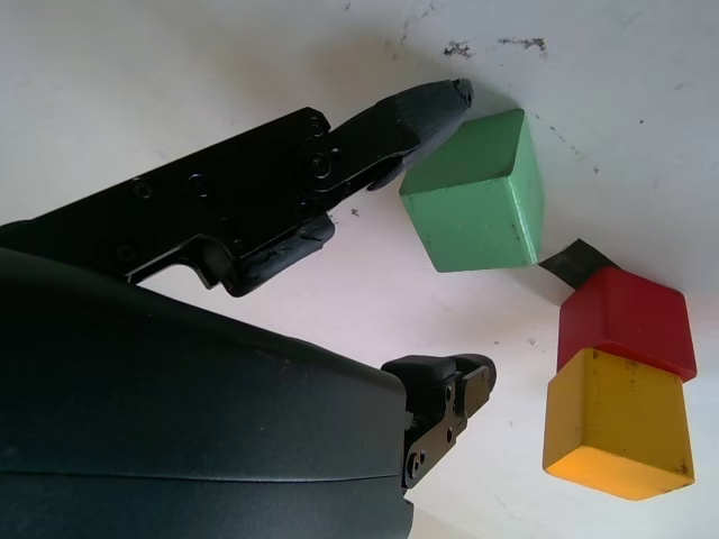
Distance of the green block at (476, 204) from the lens in centimeters? Reply in plain English. Answer: Approximately 17.1 centimetres.
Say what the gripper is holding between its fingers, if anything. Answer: Nothing; the gripper is open.
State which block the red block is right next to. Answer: The red block is right next to the yellow-orange block.
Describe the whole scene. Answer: An open black robot gripper reaches in from the left over a scuffed white surface. A green block sits near its upper finger, and a red block and a yellow-orange block sit together at the lower right. A small black patch lies on the surface between the green and red blocks.
